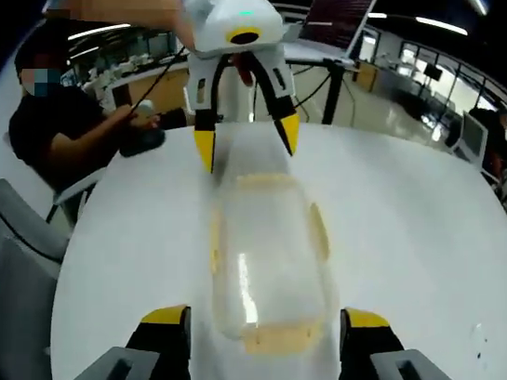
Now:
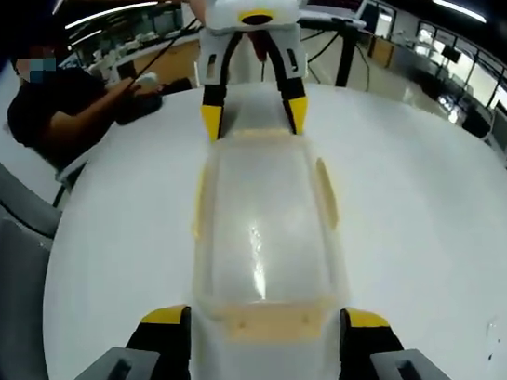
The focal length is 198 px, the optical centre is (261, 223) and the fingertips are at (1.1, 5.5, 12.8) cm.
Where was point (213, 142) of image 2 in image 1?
[208, 173]
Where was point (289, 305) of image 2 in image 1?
[292, 321]
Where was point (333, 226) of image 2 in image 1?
[325, 258]
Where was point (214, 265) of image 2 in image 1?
[228, 292]
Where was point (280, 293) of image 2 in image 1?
[284, 312]
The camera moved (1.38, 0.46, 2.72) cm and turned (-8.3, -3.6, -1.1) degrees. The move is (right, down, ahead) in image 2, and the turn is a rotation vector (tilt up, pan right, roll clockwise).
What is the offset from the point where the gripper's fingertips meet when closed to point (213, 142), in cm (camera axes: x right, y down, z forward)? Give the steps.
Same point in image 1: (208, 173)
Lens distortion: too large to triangulate
Depth by eye ~ 19.3 cm
Right of the camera ~ -5.1 cm
Down from the camera ~ -8.6 cm
Offset = (right, down, depth) - fingertips = (-5.1, -8.6, 19.3) - (1.1, 5.5, 12.8) = (-6.2, -14.1, 6.5) cm
If I closed now, would that point be between the fingertips? no
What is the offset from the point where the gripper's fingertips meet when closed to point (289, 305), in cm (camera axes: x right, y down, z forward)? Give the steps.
Same point in image 1: (292, 321)
Lens distortion: too large to triangulate
Depth by eye ~ 13.0 cm
Right of the camera ~ 1.9 cm
Down from the camera ~ 5.8 cm
Offset = (right, down, depth) - fingertips = (1.9, 5.8, 13.0) - (1.1, 5.5, 12.8) = (0.8, 0.3, 0.2) cm
If I closed now, would that point be between the fingertips? yes
